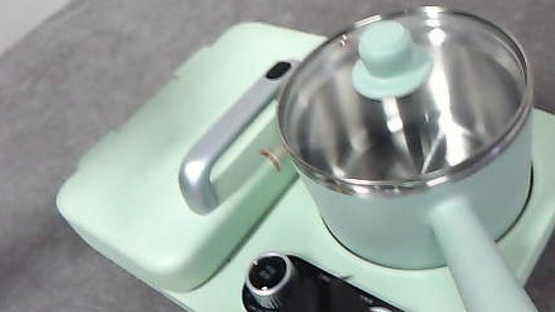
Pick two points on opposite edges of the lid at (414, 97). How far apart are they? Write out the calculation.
Physical span: about 15.2 cm
Endpoints: (282, 136), (525, 65)
Span in the image = sqrt((525 - 282)^2 + (136 - 65)^2) = 253 px
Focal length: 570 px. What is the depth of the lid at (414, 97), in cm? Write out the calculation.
Distance = focal length * physical span / span in the image = 570 * 15.2 / 253 = 34.2 cm
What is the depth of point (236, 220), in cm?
41.5
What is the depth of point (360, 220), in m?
0.345
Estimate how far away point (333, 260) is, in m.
0.395
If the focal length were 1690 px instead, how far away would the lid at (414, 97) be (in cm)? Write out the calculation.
Distance = focal length * physical span / span in the image = 1690 * 15.2 / 253 = 101.5 cm
